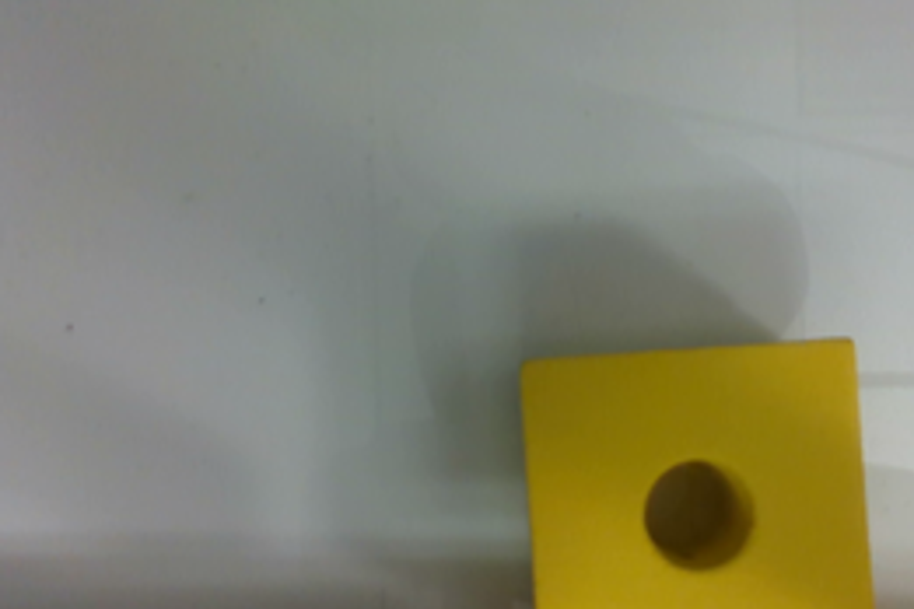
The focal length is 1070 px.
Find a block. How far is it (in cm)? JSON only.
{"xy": [698, 516], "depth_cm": 18.0}
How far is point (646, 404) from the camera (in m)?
0.16
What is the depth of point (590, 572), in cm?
15.8
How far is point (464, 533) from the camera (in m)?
0.19
